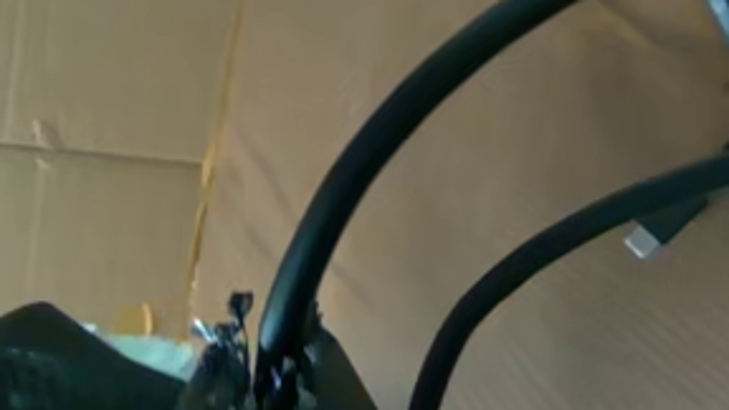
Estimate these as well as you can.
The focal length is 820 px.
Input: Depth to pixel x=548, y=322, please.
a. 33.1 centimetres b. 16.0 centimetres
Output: a. 33.1 centimetres
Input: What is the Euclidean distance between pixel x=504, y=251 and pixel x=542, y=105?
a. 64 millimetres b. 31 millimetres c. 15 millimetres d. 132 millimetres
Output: a. 64 millimetres
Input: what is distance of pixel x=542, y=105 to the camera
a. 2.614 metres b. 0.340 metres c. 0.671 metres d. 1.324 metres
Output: b. 0.340 metres
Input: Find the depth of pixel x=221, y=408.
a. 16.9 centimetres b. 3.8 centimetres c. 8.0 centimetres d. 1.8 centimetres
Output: c. 8.0 centimetres
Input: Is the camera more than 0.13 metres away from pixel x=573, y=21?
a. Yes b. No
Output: a. Yes
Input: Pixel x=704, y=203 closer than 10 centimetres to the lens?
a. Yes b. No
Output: b. No
